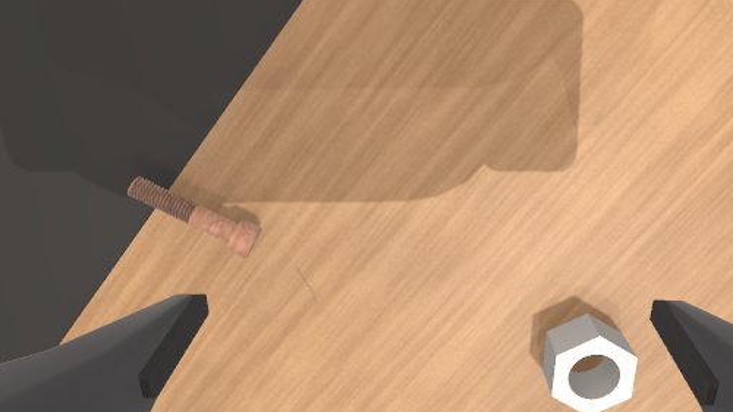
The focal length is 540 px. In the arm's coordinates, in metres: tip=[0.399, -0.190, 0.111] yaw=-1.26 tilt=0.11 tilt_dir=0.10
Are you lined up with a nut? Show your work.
Nut: pixel (597, 380)
Where the gripper would land: (427, 230)
Offset right in the image ≈ 0.042 m
Offset up in the image ≈ -0.038 m
Image right, in the arm's axes = (cos(yaw), sin(yaw)) = (cos(-1.26), sin(-1.26)) = (0.306, -0.952)
Image up, in the arm's axes = (-sin(yaw), cos(yaw)) = (0.952, 0.306)
Move = offset right × image right + offset up × image up = 0.042 × (0.306, -0.952) + (-0.038) × (0.952, 0.306) = (-0.023, -0.052) m
Target = tip + move = (0.399, -0.190) + (-0.023, -0.052) = (0.376, -0.242) m
Length of the move = √((-0.023)² + (-0.052)²) = 0.057 m
Lined up (within 0.02 m)? 0.057 ≥ 0.02, so no
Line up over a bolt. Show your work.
Bolt: pixel (198, 216)
Where the gripper would land: (427, 230)
Offset right in the image ≈ -0.051 m
Offset up in the image ≈ 0.006 m
Image right, in the arm's axes = (cos(yaw), sin(yaw)) = (cos(-1.26), sin(-1.26)) = (0.306, -0.952)
Image up, in the arm's axes = (-sin(yaw), cos(yaw)) = (0.952, 0.306)
Move = offset right × image right + offset up × image up = -0.051 × (0.306, -0.952) + 0.006 × (0.952, 0.306) = (-0.010, 0.050) m
Target = tip + move = (0.399, -0.190) + (-0.010, 0.050) = (0.389, -0.140) m
Length of the move = √((-0.010)² + 0.050²) = 0.051 m
Already lined up (within 0.02 m)? 0.051 ≥ 0.02, so no
